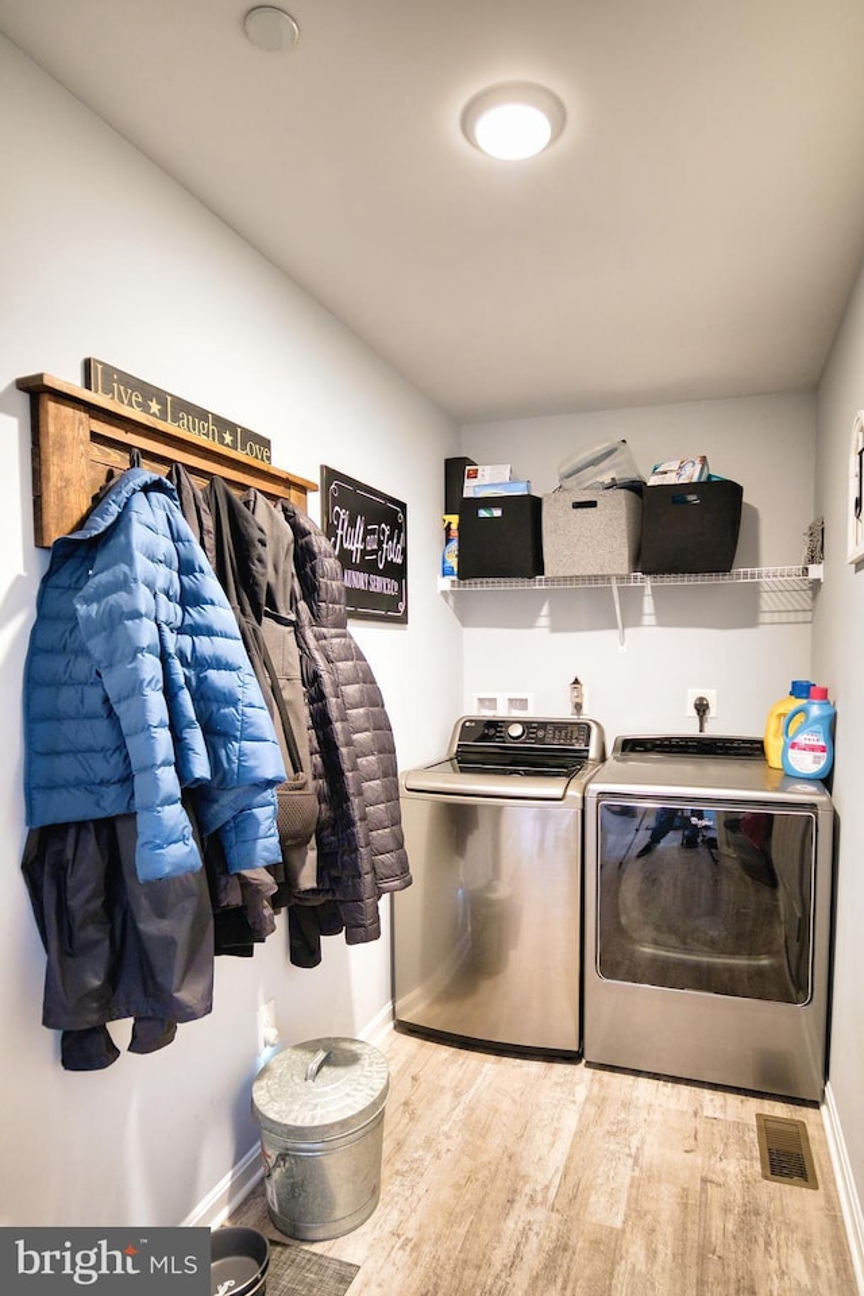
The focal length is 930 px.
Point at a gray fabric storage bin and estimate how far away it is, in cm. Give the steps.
Position in the image: (591, 532)
Edge pixels: (543, 540), (641, 524)
Span in the image = √((641 − 543)² + (540 − 524)²) = 99 px
Actual span ≈ 33.0 cm
Depth = focal length × actual span / span in the image = 930 × 33.0 / 99 = 310.0 cm
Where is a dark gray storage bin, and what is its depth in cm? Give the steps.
Position in the image: (690, 527)
Edge pixels: (640, 558), (743, 493)
Span in the image = √((743 − 640)² + (558 − 493)²) = 122 px
Actual span ≈ 38.8 cm
Depth = focal length × actual span / span in the image = 930 × 38.8 / 122 = 295.8 cm
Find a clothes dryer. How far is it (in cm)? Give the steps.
Position in the image: (708, 915)
Edge pixels: (686, 737), (729, 1086)
Span in the image = √((729 − 686)² + (1086 − 737)²) = 352 px
Actual span ≈ 95.8 cm
Depth = focal length × actual span / span in the image = 930 × 95.8 / 352 = 253.1 cm
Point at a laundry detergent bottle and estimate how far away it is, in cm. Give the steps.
Position in the image: (809, 737)
Edge pixels: (803, 778), (817, 685)
Span in the image = √((817 − 803)² + (778 − 685)²) = 94 px
Actual span ≈ 26.7 cm
Depth = focal length × actual span / span in the image = 930 × 26.7 / 94 = 264.2 cm
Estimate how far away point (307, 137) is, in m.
1.793
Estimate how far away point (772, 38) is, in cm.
155.8
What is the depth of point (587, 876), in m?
2.631
